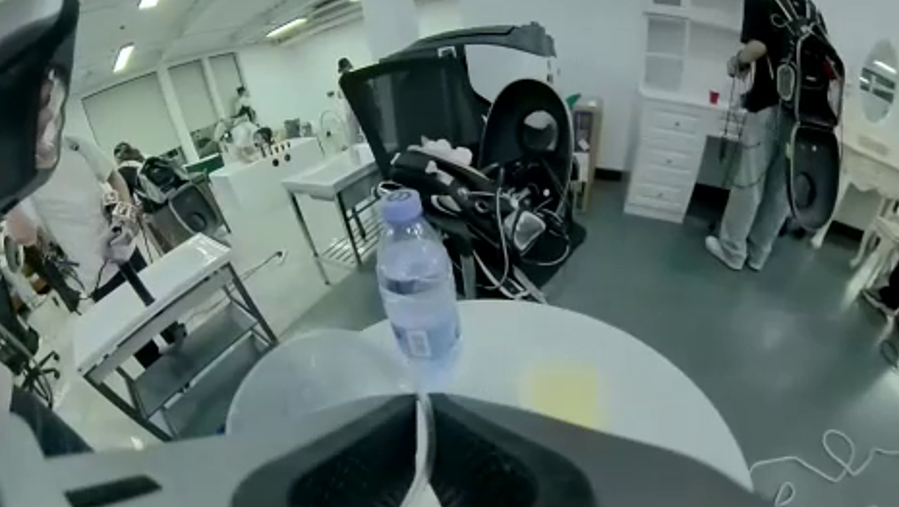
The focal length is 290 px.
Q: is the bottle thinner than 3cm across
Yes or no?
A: No.
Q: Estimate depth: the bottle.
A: 22.8cm.
